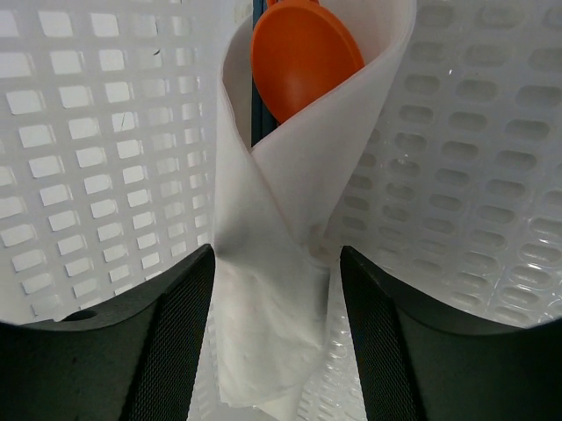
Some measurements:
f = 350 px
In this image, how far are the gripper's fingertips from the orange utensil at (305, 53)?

3 inches.

